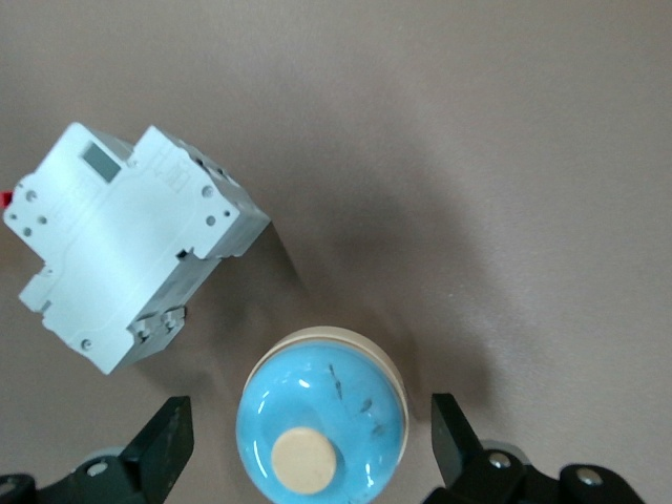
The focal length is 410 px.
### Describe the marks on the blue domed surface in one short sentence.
It has a few dark scuffs or smudges on its shiny surface.

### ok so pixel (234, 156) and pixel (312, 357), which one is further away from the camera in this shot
Pixel (234, 156)

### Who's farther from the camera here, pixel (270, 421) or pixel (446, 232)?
Pixel (446, 232)

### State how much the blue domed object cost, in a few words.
Can't tell from the photo.

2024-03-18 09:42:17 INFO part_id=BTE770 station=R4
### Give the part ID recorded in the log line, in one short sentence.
The part ID in the log line is BTE770.

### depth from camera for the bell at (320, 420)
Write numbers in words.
Twelve centimetres

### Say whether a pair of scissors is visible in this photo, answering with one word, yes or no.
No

